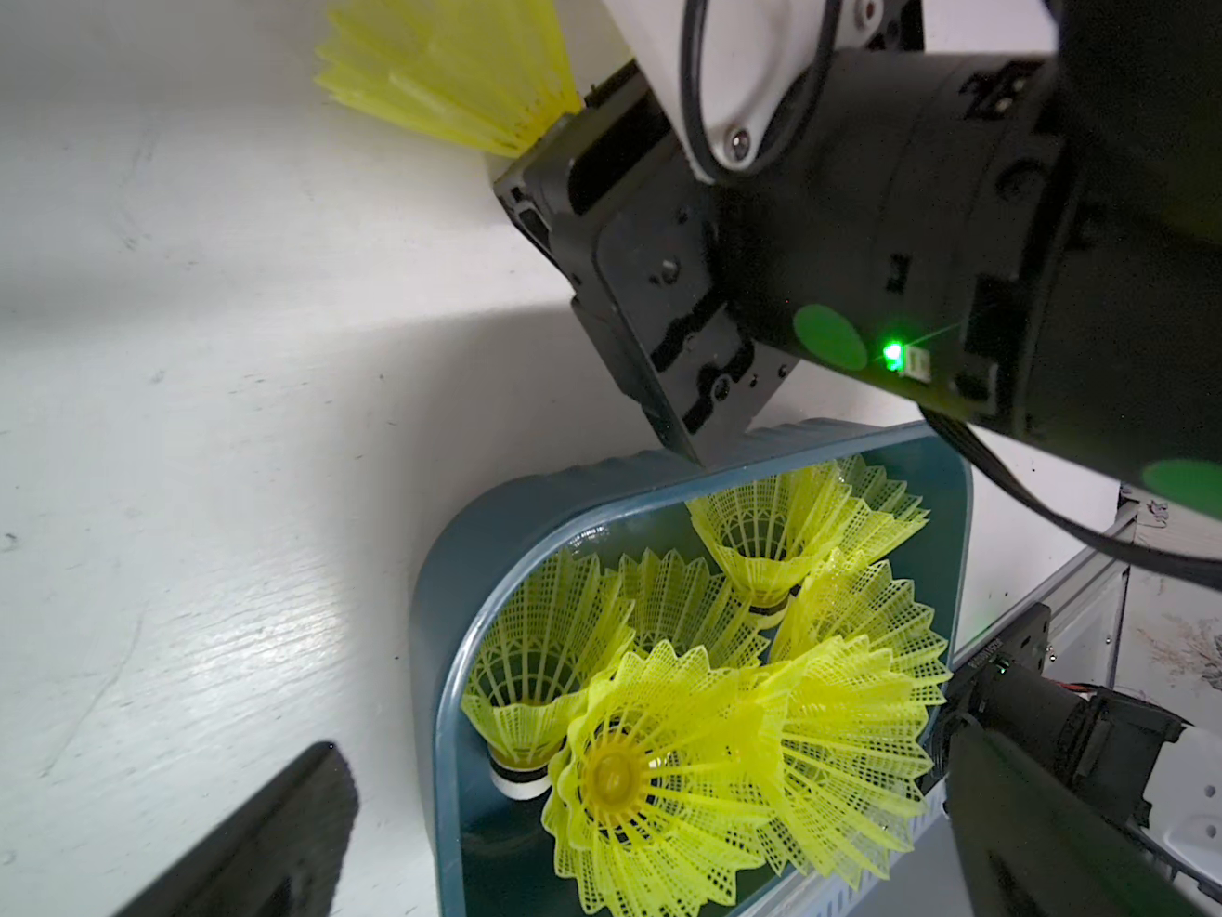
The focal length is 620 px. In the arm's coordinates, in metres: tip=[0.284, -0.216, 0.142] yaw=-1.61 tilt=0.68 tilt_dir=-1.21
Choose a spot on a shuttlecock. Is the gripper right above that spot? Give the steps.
Shuttlecock: at (555, 640)
Spot straight below the gripper: (497, 596)
Gap right in the image ≈ 0.042 m
Gap up in the image ≈ -0.052 m
Image right, in the arm's axes = (cos(yaw), sin(yaw)) = (cos(-1.61), sin(-1.61)) = (-0.039, -0.999)
Image up, in the arm's axes = (-sin(yaw), cos(yaw)) = (0.999, -0.039)
Move = gap right × image right + gap up × image up = 0.042 × (-0.039, -0.999) + (-0.052) × (0.999, -0.039) = (-0.054, -0.040) m
Target = tip + move = (0.284, -0.216) + (-0.054, -0.040) = (0.230, -0.256) m
Distance to move = √((-0.054)² + (-0.040)²) = 0.067 m
Lined up (within 0.02 m)? 0.067 ≥ 0.02, so no
